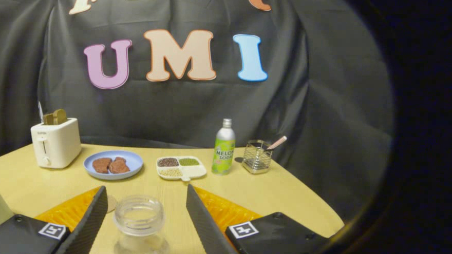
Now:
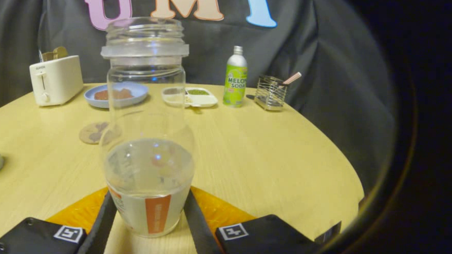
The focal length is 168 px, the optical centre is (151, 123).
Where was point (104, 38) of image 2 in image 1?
[101, 96]
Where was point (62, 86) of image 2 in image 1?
[63, 153]
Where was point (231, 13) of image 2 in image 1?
[224, 69]
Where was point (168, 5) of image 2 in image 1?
[163, 65]
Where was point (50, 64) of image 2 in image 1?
[50, 131]
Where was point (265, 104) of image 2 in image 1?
[251, 169]
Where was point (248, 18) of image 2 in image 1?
[239, 73]
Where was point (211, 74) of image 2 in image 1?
[202, 136]
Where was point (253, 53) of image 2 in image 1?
[243, 113]
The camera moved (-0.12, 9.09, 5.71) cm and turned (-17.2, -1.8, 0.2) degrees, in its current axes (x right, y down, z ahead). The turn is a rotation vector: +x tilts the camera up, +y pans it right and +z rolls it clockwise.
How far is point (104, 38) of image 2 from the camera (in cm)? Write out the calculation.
In image 1: (101, 96)
Lens distortion: too large to triangulate
Depth ≈ 76.6 cm
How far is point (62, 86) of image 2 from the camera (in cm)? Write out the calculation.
In image 1: (63, 153)
Lens distortion: too large to triangulate
Depth ≈ 47.9 cm
